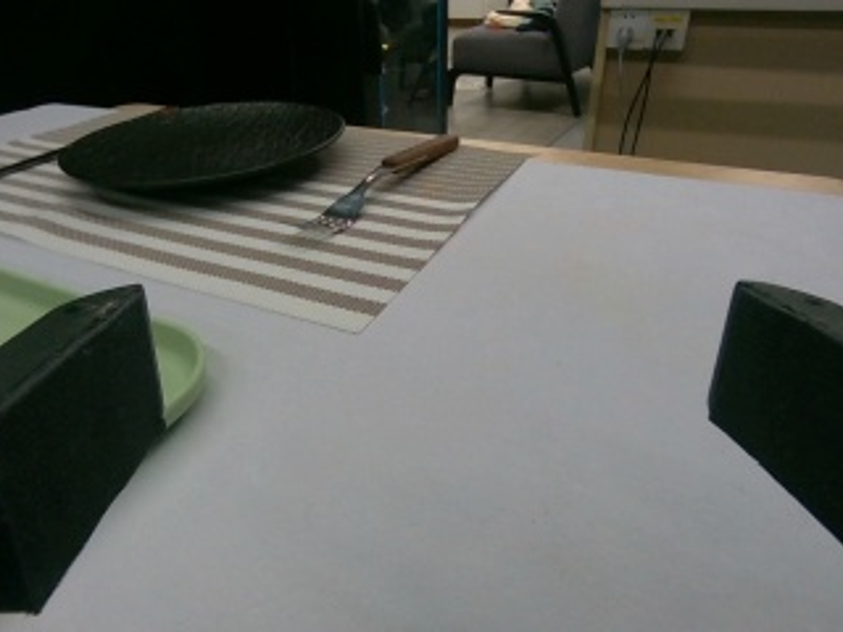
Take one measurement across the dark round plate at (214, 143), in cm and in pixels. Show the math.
True size ≈ 20.2 cm
Edge pixels: (58, 161), (341, 129)
Size in the image = √((341 − 58)² + (161 − 129)²) = 285 px
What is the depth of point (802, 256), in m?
0.28
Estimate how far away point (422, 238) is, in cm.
32.0
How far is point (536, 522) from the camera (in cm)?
16.2
